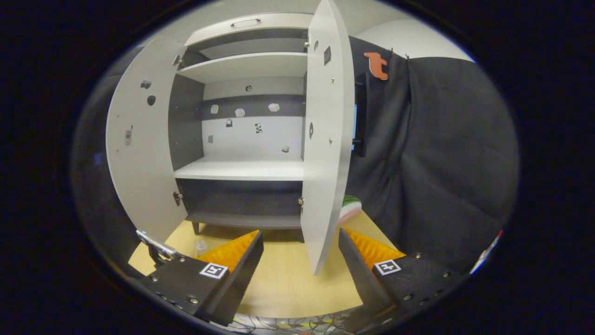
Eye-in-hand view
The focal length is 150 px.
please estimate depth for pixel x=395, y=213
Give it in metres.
Roughly 0.933 m.

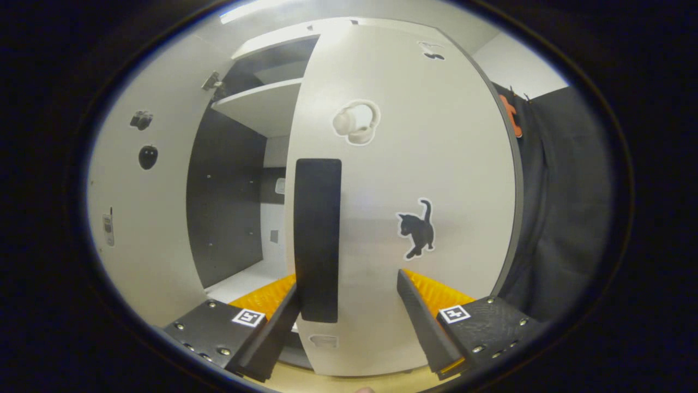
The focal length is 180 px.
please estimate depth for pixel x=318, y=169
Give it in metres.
Roughly 0.109 m.

